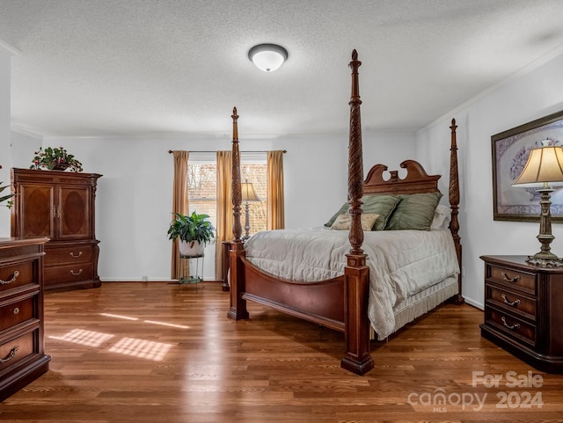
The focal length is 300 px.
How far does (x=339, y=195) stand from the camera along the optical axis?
4.96m

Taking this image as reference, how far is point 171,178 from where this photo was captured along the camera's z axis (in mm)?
4945

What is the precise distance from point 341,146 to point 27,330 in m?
4.43

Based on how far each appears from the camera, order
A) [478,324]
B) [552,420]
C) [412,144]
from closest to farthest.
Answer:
[552,420] < [478,324] < [412,144]

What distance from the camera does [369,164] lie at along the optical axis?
16.3ft

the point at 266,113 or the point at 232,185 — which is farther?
the point at 266,113

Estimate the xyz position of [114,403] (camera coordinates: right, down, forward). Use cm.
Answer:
(-96, 111, 172)

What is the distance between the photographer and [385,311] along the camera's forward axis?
6.84ft

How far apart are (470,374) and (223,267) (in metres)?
3.56

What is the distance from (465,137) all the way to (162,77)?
11.4ft

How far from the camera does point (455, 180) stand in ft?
11.6

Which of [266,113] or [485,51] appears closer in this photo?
[485,51]

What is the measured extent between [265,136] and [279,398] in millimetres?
3995

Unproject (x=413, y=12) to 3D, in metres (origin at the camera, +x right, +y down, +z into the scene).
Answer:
(0.85, -1.28, 1.91)

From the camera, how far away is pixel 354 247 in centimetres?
207

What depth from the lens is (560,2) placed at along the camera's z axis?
1.82m

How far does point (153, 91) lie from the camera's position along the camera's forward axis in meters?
3.19

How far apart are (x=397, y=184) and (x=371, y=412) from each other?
3.10m

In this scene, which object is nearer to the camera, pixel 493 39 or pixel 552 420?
pixel 552 420

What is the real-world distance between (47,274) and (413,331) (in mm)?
4693

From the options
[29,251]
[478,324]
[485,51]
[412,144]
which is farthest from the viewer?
[412,144]

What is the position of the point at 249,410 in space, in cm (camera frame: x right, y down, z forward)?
(-18, 110, 165)

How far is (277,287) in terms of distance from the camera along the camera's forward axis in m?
2.72
